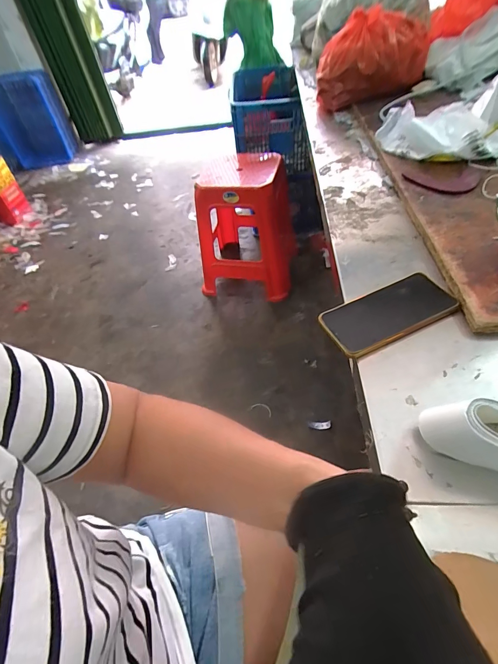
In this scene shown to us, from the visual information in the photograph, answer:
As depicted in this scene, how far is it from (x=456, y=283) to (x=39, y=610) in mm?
492

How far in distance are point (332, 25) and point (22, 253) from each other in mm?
1892

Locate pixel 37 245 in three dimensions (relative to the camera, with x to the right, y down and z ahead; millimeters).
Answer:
(-1307, -534, 2152)

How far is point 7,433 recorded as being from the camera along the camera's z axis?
0.182m

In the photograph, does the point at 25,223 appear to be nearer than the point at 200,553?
No

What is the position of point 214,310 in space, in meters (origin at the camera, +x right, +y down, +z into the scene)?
(-0.154, -0.094, 1.545)

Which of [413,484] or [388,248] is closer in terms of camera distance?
[413,484]

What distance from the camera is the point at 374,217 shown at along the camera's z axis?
0.597 m

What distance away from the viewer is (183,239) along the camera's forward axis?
6.385ft

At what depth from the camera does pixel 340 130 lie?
841 millimetres

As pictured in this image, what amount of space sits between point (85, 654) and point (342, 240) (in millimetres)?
547

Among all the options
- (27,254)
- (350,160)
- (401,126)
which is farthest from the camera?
(27,254)

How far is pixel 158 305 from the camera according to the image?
1.609 m

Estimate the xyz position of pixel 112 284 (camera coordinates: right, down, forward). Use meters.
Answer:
(-0.703, -0.243, 1.793)

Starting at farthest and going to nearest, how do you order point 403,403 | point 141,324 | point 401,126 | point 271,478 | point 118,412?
point 141,324 → point 401,126 → point 403,403 → point 118,412 → point 271,478

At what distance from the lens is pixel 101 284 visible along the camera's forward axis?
1.778 m

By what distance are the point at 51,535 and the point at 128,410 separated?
0.399 feet

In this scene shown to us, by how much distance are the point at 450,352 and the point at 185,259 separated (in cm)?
159.6

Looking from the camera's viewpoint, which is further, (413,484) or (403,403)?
(403,403)

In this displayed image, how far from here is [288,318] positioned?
4.723ft

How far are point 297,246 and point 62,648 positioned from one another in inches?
69.78

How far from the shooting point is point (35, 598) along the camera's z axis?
148 mm

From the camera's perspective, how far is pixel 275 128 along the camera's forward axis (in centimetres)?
142.3
